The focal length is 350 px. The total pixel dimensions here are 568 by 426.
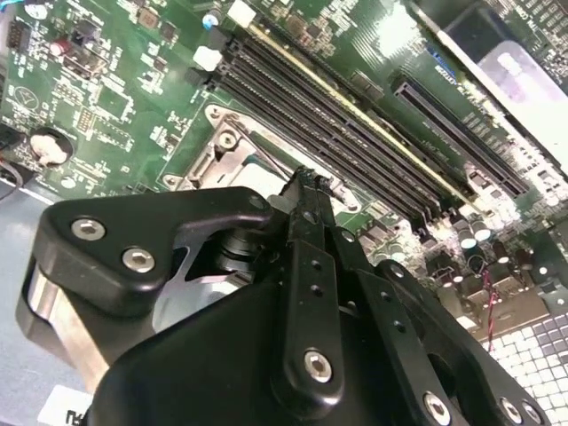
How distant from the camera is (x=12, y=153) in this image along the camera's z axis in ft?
0.692

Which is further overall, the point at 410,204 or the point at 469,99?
the point at 410,204

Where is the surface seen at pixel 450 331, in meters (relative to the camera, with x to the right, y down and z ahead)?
(0.047, 0.033, 0.097)

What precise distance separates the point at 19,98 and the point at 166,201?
15.7 cm

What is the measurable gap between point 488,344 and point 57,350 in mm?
231

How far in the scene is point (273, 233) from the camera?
0.366ft

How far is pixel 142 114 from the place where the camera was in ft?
0.601

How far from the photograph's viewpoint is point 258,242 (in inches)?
4.31

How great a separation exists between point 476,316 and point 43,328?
0.776 feet

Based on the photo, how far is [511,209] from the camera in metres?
0.195

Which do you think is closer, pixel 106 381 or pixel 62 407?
pixel 106 381

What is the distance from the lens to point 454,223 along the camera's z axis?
182 mm

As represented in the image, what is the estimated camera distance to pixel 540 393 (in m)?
0.183

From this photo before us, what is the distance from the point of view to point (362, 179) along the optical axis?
190mm

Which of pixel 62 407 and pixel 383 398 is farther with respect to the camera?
pixel 62 407

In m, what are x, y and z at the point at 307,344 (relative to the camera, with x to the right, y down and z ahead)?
(0.005, 0.025, 0.066)

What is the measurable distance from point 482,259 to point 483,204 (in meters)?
0.034

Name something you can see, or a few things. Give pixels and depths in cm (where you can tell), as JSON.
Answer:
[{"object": "cover", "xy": [213, 151], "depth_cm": 18.6}, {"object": "lever wire", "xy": [262, 146]}]
